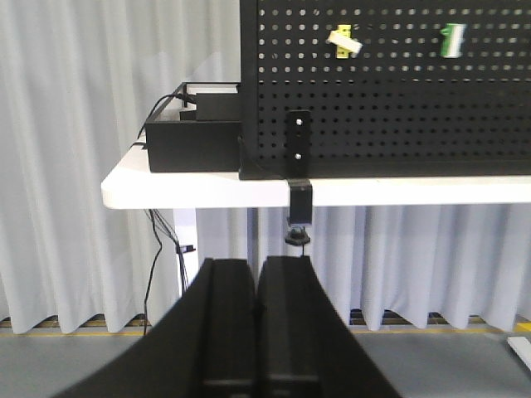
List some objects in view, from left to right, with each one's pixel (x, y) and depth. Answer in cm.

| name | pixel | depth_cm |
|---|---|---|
| white curtain | [79, 80] | 118.9 |
| black box | [182, 137] | 56.3 |
| black clamp | [298, 122] | 52.3 |
| yellow object | [344, 30] | 48.4 |
| black pegboard | [387, 87] | 51.3 |
| green and white object | [453, 33] | 47.5 |
| yellow object | [520, 327] | 151.6 |

